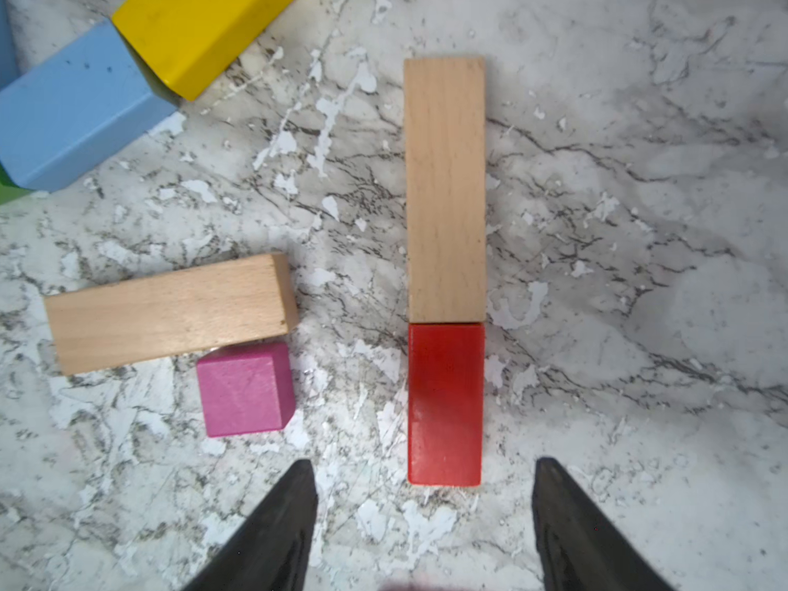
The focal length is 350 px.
Prompt: open gripper how much for the red block seen at [445, 346]? Round it.
Response: Approximately 0.03 meters.

Prompt: Depth of the magenta cube from the viewer? Round it.
Response: Approximately 0.14 meters.

Prompt: So how far away from us is the red block seen at [445, 346] in this picture? Round it.
Response: Approximately 0.13 meters.

